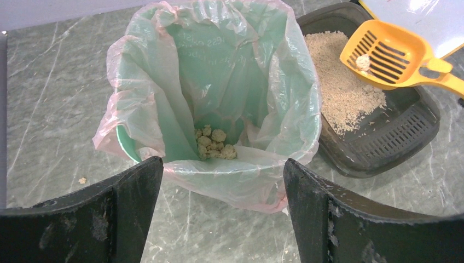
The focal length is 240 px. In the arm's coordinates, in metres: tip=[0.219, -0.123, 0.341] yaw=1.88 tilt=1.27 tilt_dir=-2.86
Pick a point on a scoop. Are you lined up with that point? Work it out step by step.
Scoop: at (398, 51)
Spot straight below the gripper: (218, 182)
Error right in the image ~ 0.277 m
Error up in the image ~ 0.218 m
Image right, in the arm's axes = (cos(yaw), sin(yaw)) = (cos(1.88), sin(1.88)) = (-0.304, 0.953)
Image up, in the arm's axes = (-sin(yaw), cos(yaw)) = (-0.953, -0.304)
Move = error right * image right + error up * image up = 0.277 * (-0.304, 0.953) + 0.218 * (-0.953, -0.304) = (-0.292, 0.198) m
Goal = tip + move = (0.219, -0.123) + (-0.292, 0.198) = (-0.073, 0.075) m
Length of the move = sqrt((-0.292)**2 + 0.198**2) = 0.353 m
Lined up (within 0.02 m)? 0.353 >= 0.02, so no
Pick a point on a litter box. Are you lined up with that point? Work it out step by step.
Litter box: at (372, 148)
Spot straight below the gripper: (218, 182)
Error right in the image ~ 0.284 m
Error up in the image ~ 0.097 m
Image right, in the arm's axes = (cos(yaw), sin(yaw)) = (cos(1.88), sin(1.88)) = (-0.304, 0.953)
Image up, in the arm's axes = (-sin(yaw), cos(yaw)) = (-0.953, -0.304)
Move = error right * image right + error up * image up = 0.284 * (-0.304, 0.953) + 0.097 * (-0.953, -0.304) = (-0.179, 0.241) m
Goal = tip + move = (0.219, -0.123) + (-0.179, 0.241) = (0.040, 0.118) m
Length of the move = sqrt((-0.179)**2 + 0.241**2) = 0.300 m
Lined up (within 0.02 m)? 0.300 >= 0.02, so no
